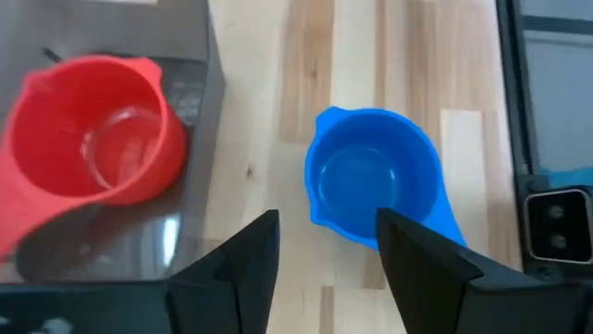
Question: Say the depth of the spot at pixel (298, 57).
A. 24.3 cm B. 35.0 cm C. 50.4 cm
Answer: A

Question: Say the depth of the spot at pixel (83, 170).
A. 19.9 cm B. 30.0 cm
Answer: A

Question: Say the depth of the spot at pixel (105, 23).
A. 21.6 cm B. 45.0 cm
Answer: A

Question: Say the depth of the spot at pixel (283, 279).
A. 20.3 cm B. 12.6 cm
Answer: A

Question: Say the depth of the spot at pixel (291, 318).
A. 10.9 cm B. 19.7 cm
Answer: B

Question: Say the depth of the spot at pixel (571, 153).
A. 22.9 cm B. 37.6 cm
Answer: A

